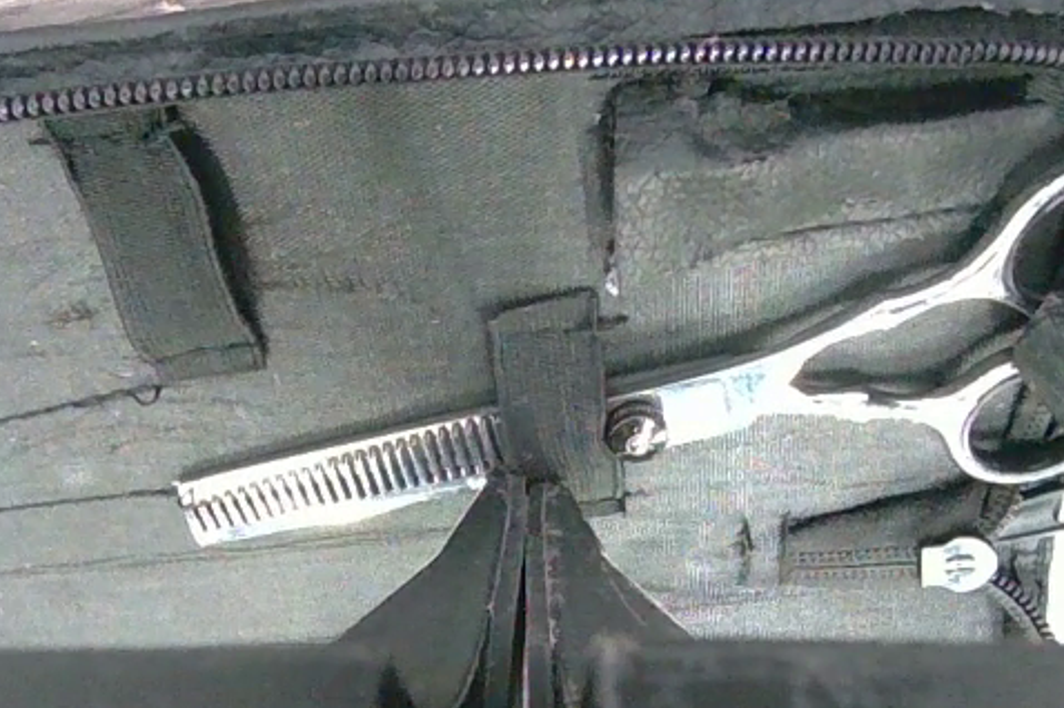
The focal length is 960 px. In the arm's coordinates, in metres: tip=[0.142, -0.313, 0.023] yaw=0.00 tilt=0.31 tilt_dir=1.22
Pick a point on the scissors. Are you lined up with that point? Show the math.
Scissors: pixel (326, 486)
Where the gripper would land: (515, 489)
Offset right in the image ≈ -0.029 m
Offset up in the image ≈ 0.003 m
Image right, in the arm's axes = (cos(yaw), sin(yaw)) = (cos(0.00), sin(0.00)) = (1.000, 0.000)
Image up, in the arm's axes = (-sin(yaw), cos(yaw)) = (0.000, 1.000)
Move = offset right * image right + offset up * image up = -0.029 * (1.000, 0.000) + 0.003 * (0.000, 1.000) = (-0.029, 0.003) m
Target = tip + move = (0.142, -0.313) + (-0.029, 0.003) = (0.113, -0.310) m
Distance to move = sqrt((-0.029)^2 + 0.003^2) = 0.029 m
Lined up (within 0.02 m)? 0.029 >= 0.02, so no
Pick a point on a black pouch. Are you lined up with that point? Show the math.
Black pouch: pixel (23, 272)
Where the gripper would land: (515, 489)
Offset right in the image ≈ -0.064 m
Offset up in the image ≈ 0.042 m
Image right, in the arm's axes = (cos(yaw), sin(yaw)) = (cos(0.00), sin(0.00)) = (1.000, 0.000)
Image up, in the arm's axes = (-sin(yaw), cos(yaw)) = (0.000, 1.000)
Move = offset right * image right + offset up * image up = -0.064 * (1.000, 0.000) + 0.042 * (0.000, 1.000) = (-0.064, 0.042) m
Target = tip + move = (0.142, -0.313) + (-0.064, 0.042) = (0.078, -0.271) m
Distance to move = sqrt((-0.064)^2 + 0.042^2) = 0.077 m
Lined up (within 0.02 m)? 0.077 >= 0.02, so no
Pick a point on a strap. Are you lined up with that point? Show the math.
Strap: pixel (141, 185)
Where the gripper would land: (515, 489)
Offset right in the image ≈ -0.046 m
Offset up in the image ≈ 0.054 m
Image right, in the arm's axes = (cos(yaw), sin(yaw)) = (cos(0.00), sin(0.00)) = (1.000, 0.000)
Image up, in the arm's axes = (-sin(yaw), cos(yaw)) = (0.000, 1.000)
Move = offset right * image right + offset up * image up = -0.046 * (1.000, 0.000) + 0.054 * (0.000, 1.000) = (-0.046, 0.054) m
Target = tip + move = (0.142, -0.313) + (-0.046, 0.054) = (0.096, -0.259) m
Distance to move = sqrt((-0.046)^2 + 0.054^2) = 0.071 m
Lined up (within 0.02 m)? 0.071 >= 0.02, so no
